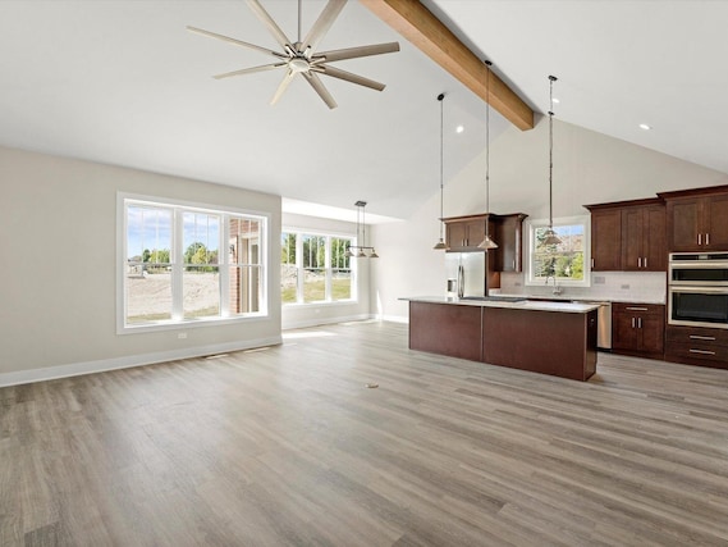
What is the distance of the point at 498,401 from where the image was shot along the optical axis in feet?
12.2

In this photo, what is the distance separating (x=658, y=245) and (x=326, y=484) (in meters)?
6.07

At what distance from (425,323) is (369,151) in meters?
3.12

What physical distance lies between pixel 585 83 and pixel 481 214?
3.75m

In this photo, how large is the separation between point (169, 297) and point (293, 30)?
4183mm

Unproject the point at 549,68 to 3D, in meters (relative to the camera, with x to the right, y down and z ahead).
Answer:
(2.02, -2.22, 3.96)

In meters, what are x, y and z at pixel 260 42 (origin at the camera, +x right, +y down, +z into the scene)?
(-1.05, -2.35, 3.85)

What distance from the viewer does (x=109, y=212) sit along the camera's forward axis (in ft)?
17.0

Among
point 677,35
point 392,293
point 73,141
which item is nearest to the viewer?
point 677,35

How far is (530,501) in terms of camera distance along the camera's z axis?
82.3 inches

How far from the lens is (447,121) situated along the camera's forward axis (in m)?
6.52

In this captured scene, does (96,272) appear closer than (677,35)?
No

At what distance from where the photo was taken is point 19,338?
4553 millimetres

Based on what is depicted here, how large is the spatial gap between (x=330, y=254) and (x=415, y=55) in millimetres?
5643

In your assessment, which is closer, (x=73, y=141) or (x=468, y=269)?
(x=73, y=141)

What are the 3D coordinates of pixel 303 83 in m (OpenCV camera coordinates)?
(-0.73, -2.32, 4.58)

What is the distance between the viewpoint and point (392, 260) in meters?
9.98

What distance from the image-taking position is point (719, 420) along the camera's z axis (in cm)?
318

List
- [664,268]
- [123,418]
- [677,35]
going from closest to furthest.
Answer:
1. [677,35]
2. [123,418]
3. [664,268]

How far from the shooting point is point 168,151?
515 cm

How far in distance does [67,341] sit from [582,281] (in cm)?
794

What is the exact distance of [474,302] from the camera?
546 cm
